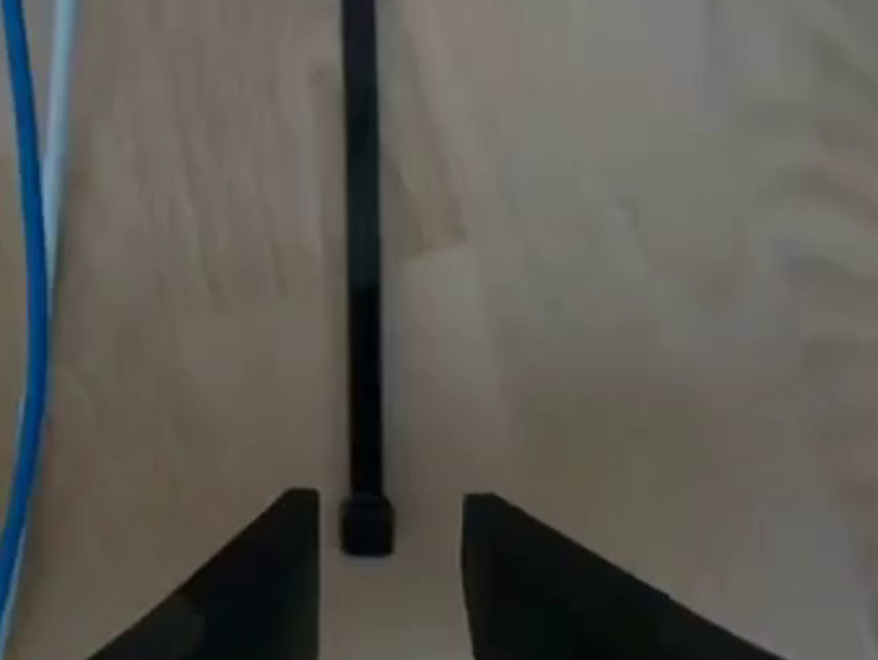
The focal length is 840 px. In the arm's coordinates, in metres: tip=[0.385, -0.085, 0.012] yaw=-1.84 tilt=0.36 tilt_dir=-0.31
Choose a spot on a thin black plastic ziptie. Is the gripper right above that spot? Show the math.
Thin black plastic ziptie: at (364, 513)
Spot straight below the gripper: (396, 519)
Offset right in the image ≈ -0.004 m
Offset up in the image ≈ 0.001 m
Image right, in the arm's axes = (cos(yaw), sin(yaw)) = (cos(-1.84), sin(-1.84)) = (-0.266, -0.964)
Image up, in the arm's axes = (-sin(yaw), cos(yaw)) = (0.964, -0.266)
Move = offset right * image right + offset up * image up = -0.004 * (-0.266, -0.964) + 0.001 * (0.964, -0.266) = (0.002, 0.004) m
Goal = tip + move = (0.385, -0.085) + (0.002, 0.004) = (0.387, -0.081) m
Distance to move = sqrt(0.002^2 + 0.004^2) = 0.004 m
Lined up (within 0.02 m)? 0.004 < 0.02, so yes
